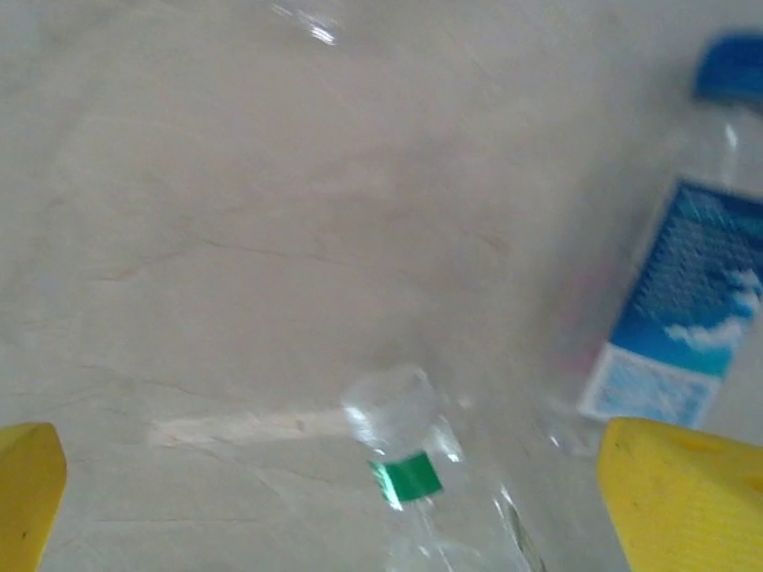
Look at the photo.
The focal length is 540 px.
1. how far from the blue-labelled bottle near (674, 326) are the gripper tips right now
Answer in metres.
I estimate 0.150 metres.
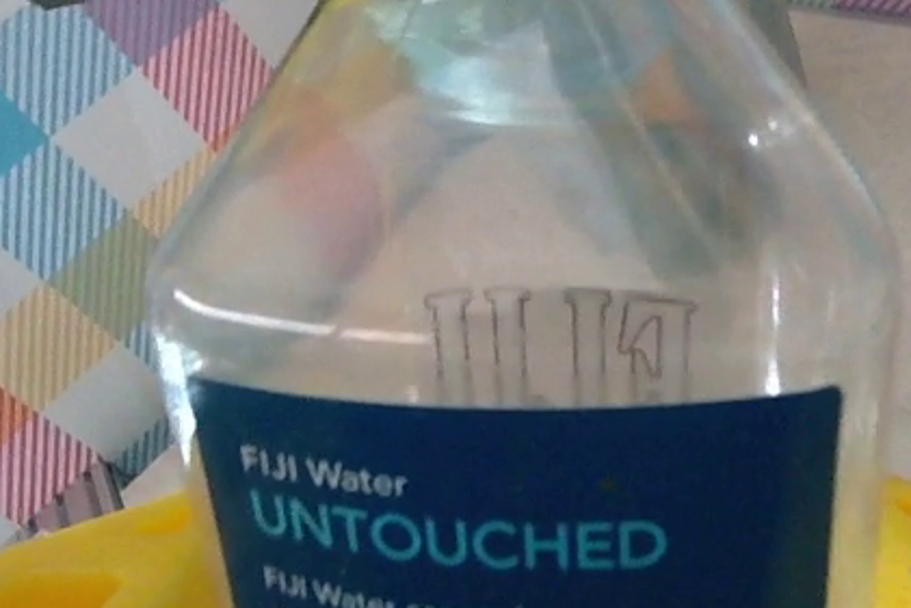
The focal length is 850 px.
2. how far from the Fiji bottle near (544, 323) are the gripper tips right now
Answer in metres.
I estimate 0.047 metres.
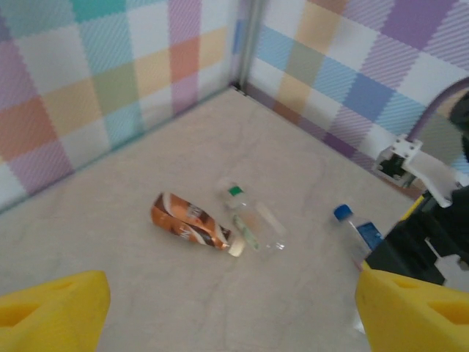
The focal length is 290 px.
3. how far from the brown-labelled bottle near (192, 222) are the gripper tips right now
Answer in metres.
I estimate 0.380 metres.
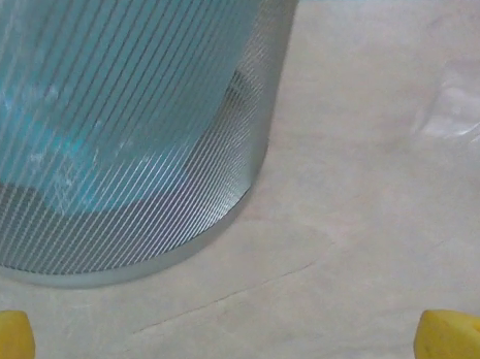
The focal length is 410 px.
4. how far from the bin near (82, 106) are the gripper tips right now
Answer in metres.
I estimate 0.082 metres.
